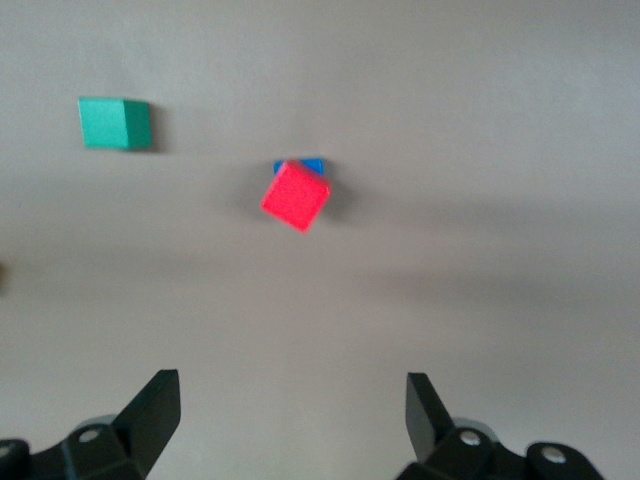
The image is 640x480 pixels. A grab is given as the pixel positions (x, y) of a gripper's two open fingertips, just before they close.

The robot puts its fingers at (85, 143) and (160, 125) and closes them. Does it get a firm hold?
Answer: Yes

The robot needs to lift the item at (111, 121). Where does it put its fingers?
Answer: [[98, 89], [142, 156]]

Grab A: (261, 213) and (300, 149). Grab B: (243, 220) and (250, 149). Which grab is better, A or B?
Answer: A

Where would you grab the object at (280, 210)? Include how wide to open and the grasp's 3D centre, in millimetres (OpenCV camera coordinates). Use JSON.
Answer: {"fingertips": [[266, 173], [329, 210]], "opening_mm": 71, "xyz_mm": [-23, -48, 380]}

